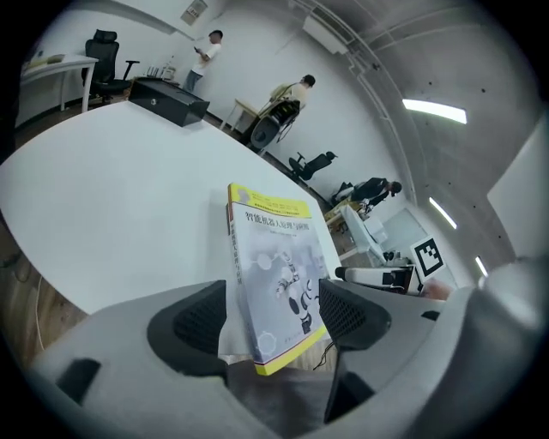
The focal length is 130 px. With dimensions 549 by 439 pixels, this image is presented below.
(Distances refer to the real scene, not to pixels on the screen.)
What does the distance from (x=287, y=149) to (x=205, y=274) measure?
11.283 feet

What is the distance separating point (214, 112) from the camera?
2.372 metres

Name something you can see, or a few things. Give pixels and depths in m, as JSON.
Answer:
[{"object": "book", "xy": [275, 256], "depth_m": 0.196}]

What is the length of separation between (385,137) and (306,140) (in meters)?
2.253

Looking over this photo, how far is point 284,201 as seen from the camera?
0.283 metres

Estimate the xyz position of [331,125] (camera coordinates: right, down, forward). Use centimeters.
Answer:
(135.6, -221.1, 256.7)

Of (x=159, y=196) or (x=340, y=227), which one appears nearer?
(x=159, y=196)

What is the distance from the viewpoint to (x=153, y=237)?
128 millimetres

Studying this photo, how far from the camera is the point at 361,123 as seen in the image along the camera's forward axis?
242.7 centimetres

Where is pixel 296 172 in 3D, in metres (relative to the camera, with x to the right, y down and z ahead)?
(0.459, -0.959, 2.634)

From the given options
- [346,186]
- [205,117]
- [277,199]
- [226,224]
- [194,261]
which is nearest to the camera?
[194,261]

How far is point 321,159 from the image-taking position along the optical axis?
8.434 ft

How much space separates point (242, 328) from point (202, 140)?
448 millimetres

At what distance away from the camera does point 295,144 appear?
2.950 m

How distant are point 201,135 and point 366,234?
2.036m

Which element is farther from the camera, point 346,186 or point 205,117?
point 346,186

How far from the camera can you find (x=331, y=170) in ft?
10.972

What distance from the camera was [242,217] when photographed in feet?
0.637
